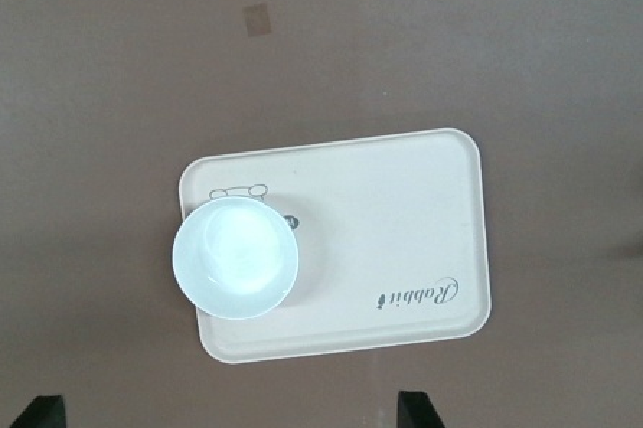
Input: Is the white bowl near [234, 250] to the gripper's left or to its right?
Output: Left.
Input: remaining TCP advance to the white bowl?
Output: Approximately 15.7 inches.
